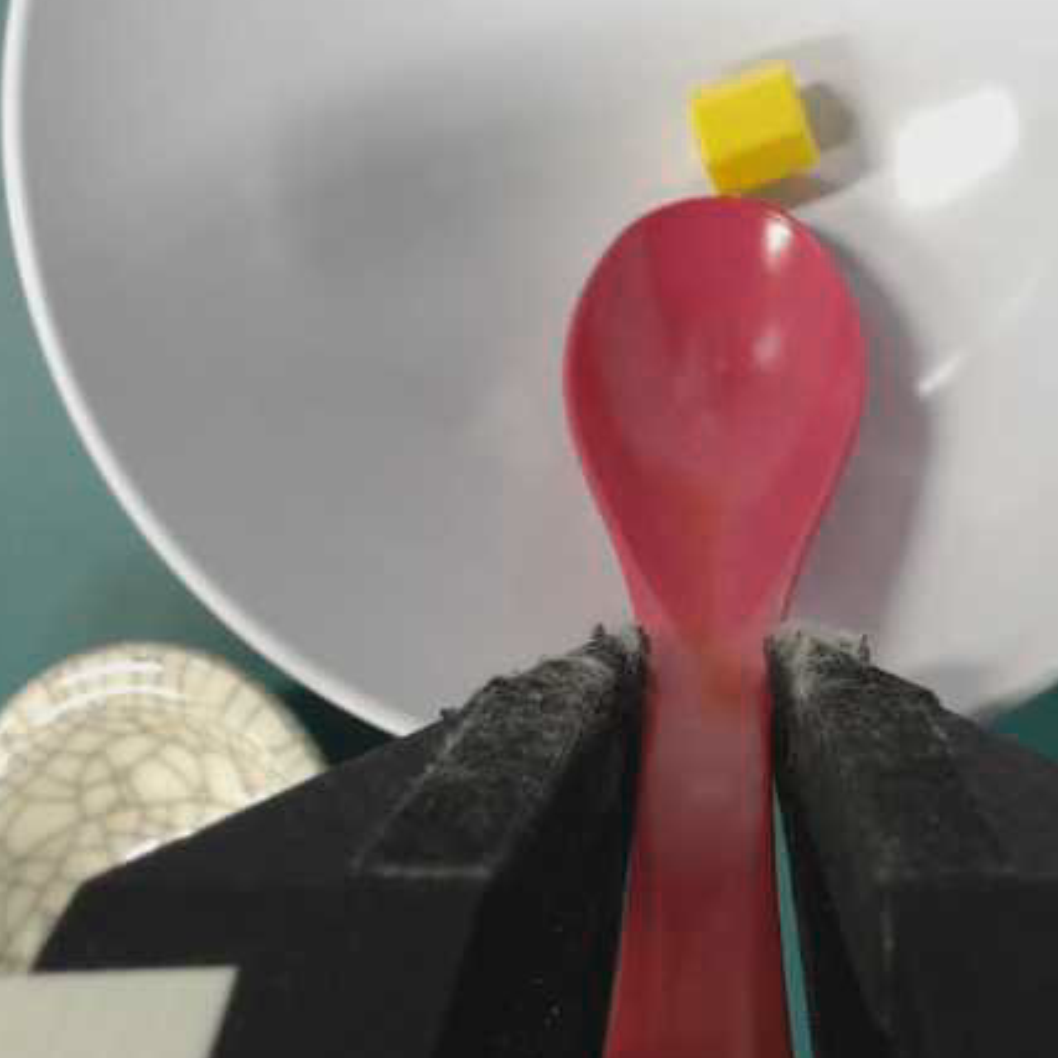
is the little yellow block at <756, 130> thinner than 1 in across Yes.
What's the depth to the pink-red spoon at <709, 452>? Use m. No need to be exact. It's roughly 0.19 m from the lens.
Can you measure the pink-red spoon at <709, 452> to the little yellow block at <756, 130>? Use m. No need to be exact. roughly 0.05 m
